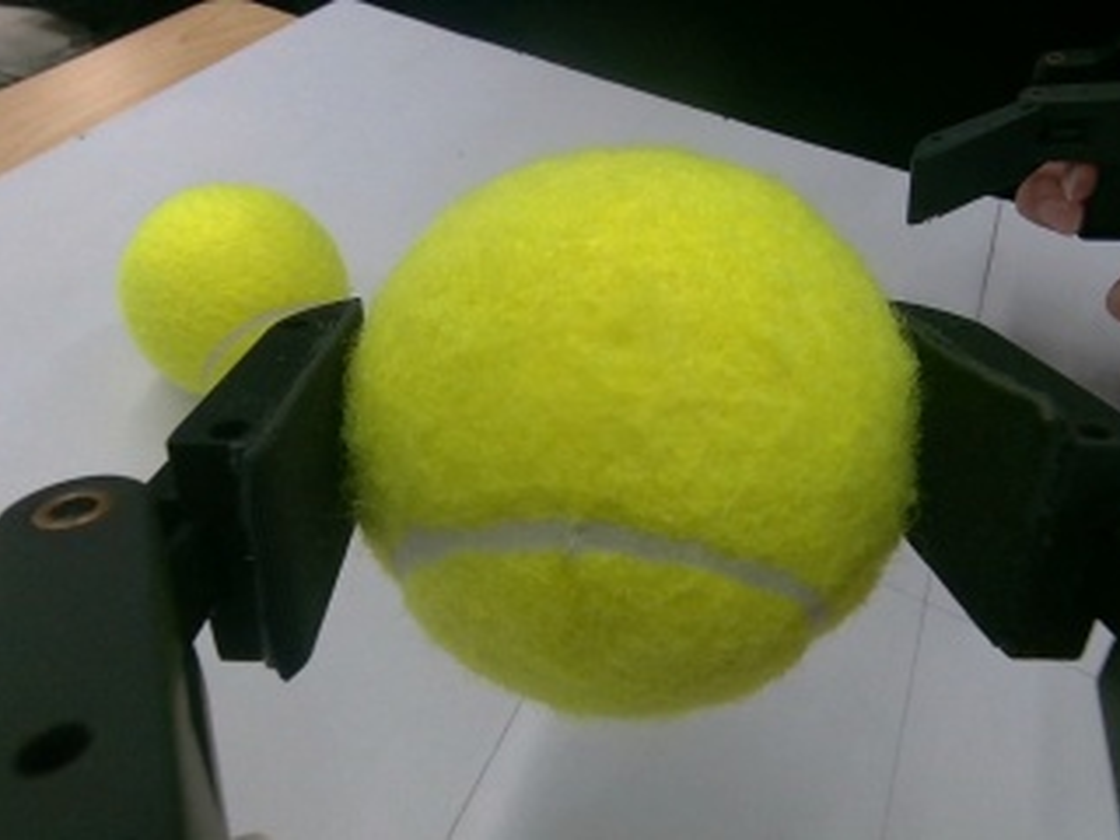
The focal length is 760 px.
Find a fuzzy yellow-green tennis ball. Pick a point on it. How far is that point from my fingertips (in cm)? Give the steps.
Where the fingertips would meet: pixel (603, 387), depth: about 10.8 cm
Fuzzy yellow-green tennis ball: pixel (232, 264), depth: about 20.7 cm
Forward = object depth - fingertip depth = 20.7 - 10.8 = 9.9 cm
Right of the fingertips: about -9.7 cm
Down from the fingertips: about -3.8 cm
Distance = sqrt(forward^2 + right^2 + down^2) = sqrt(9.9^2 + (-9.7)^2 + (-3.8)^2) = 14.4 cm
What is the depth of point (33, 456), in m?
0.230
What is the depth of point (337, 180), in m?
0.342
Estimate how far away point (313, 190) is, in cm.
33.5
